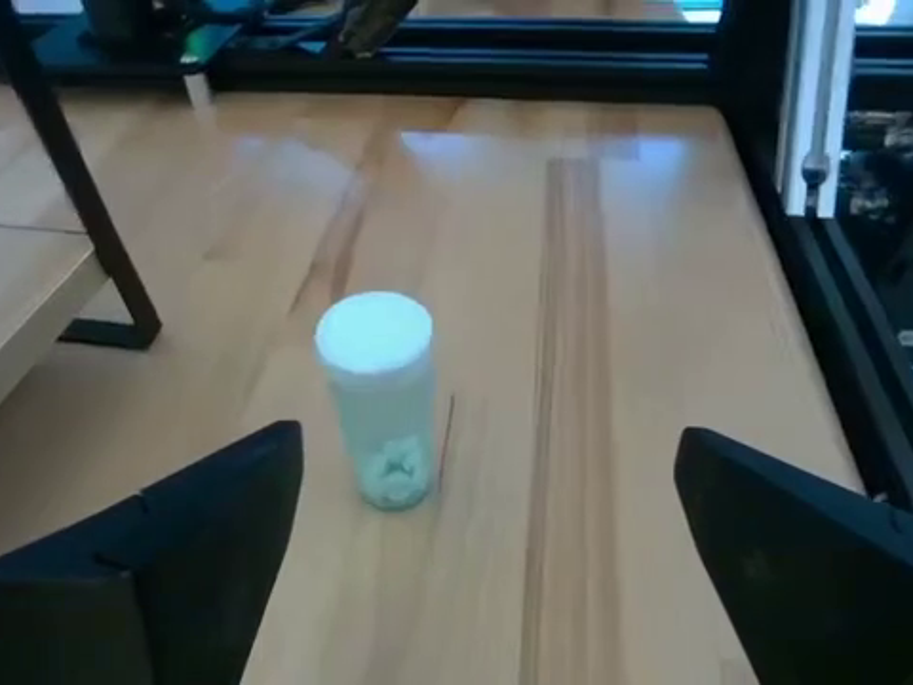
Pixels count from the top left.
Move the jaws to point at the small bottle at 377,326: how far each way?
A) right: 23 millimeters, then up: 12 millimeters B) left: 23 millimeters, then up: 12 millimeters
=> B
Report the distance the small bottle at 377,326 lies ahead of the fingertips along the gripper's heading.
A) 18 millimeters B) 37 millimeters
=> B
